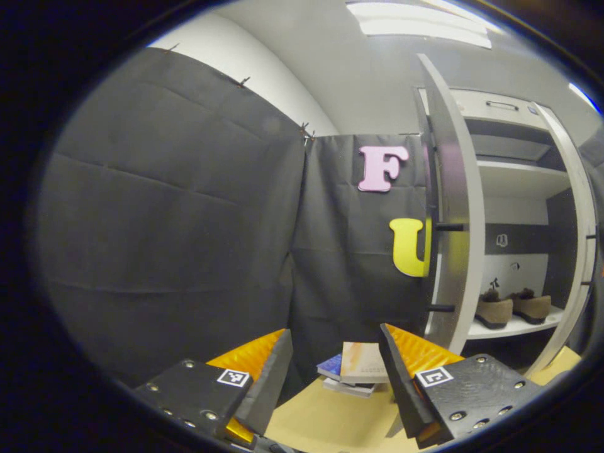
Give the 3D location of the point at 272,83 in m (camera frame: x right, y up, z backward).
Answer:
(-0.466, 2.070, -1.955)

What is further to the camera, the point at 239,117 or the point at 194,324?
the point at 239,117

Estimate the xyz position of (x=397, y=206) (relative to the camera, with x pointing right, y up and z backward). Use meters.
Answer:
(0.717, 0.178, -1.381)

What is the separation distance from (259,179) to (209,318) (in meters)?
1.058

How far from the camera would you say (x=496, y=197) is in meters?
0.538

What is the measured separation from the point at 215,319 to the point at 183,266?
1.286 ft

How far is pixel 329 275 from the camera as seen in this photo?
4.878 feet

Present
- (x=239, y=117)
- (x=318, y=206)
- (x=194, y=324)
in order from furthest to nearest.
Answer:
(x=318, y=206) > (x=239, y=117) > (x=194, y=324)

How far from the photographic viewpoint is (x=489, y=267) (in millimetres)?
536

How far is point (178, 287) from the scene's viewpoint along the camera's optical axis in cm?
83.0

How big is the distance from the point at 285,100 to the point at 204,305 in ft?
8.912

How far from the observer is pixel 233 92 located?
1.107 metres

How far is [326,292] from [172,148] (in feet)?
4.973

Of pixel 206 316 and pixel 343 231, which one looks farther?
pixel 343 231

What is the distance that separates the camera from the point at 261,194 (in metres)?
1.361

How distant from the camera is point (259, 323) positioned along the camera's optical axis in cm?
122.2

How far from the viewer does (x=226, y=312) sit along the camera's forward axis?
40.65 inches
